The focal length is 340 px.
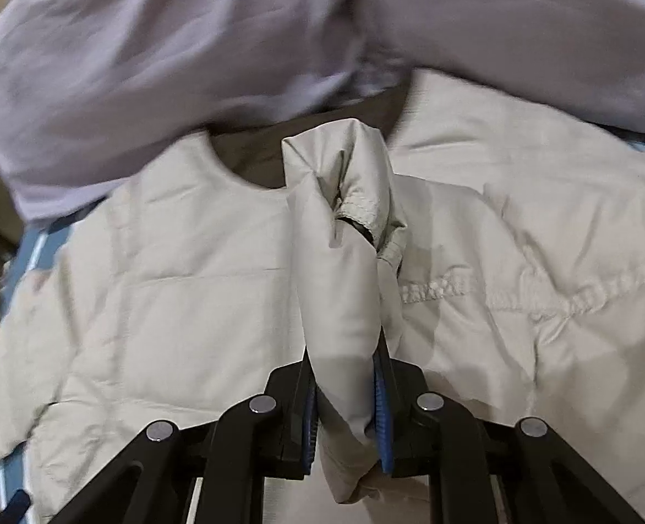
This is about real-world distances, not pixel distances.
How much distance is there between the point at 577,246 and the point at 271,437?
0.184 meters

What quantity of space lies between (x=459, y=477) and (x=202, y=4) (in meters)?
0.317

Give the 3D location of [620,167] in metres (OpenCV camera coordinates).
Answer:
(0.208, -0.066, 0.163)

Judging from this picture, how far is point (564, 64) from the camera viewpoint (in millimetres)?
169

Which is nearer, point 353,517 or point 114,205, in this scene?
point 353,517

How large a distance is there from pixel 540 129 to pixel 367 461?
23.3cm

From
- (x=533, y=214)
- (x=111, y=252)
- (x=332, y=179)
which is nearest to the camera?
(x=332, y=179)

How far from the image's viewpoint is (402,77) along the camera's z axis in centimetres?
24.0

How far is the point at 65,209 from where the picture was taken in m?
0.285

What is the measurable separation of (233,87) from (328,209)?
236mm

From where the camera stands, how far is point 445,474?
2.09 inches

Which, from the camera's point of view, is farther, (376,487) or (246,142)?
(246,142)

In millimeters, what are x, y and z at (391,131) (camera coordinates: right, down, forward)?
(48, -93, 227)

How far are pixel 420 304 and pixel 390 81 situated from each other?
19.7 cm

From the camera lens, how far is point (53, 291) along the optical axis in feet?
0.776

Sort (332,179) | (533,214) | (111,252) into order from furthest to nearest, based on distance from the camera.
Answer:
(111,252) > (533,214) > (332,179)

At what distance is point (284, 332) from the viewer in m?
0.186

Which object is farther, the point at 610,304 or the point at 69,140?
the point at 69,140

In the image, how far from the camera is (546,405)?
0.413 ft

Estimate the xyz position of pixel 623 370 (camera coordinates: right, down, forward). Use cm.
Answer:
(15.2, 5.8, 11.7)

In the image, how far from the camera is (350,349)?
0.294 feet

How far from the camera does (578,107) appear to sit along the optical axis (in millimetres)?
180

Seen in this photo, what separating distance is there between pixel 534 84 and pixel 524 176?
0.291 ft
